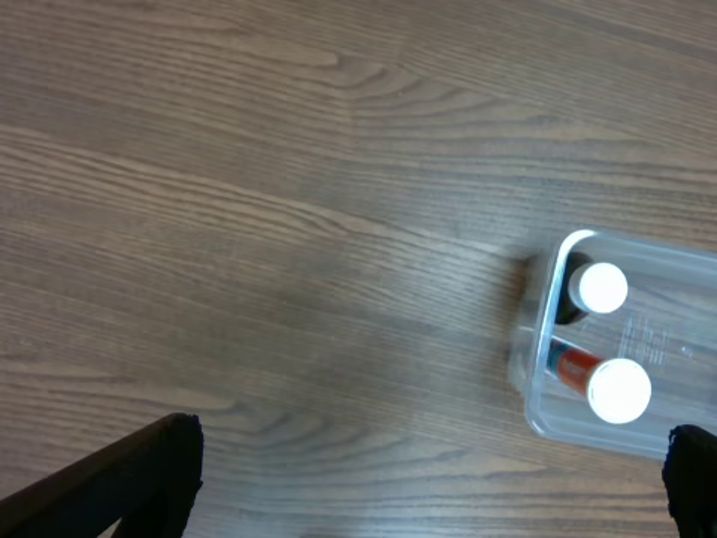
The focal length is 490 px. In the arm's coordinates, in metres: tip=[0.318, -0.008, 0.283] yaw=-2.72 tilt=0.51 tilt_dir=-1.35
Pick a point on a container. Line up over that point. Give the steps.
Container: pixel (680, 328)
Going straight down, the gripper lands at: (390, 328)
Error right in the image: about 0.245 m
Error up in the image: about 0.001 m
Image right, in the arm's axes = (cos(yaw), sin(yaw)) = (cos(-2.72), sin(-2.72)) = (-0.912, -0.409)
Image up, in the arm's axes = (-sin(yaw), cos(yaw)) = (0.409, -0.912)
Move = error right * image right + error up * image up = 0.245 * (-0.912, -0.409) + 0.001 * (0.409, -0.912) = (-0.223, -0.101) m
New position = tip + move = (0.318, -0.008) + (-0.223, -0.101) = (0.095, -0.109) m
Distance to move = sqrt((-0.223)^2 + (-0.101)^2) = 0.245 m
Lined up already (within 0.02 m)? 0.245 >= 0.02, so no
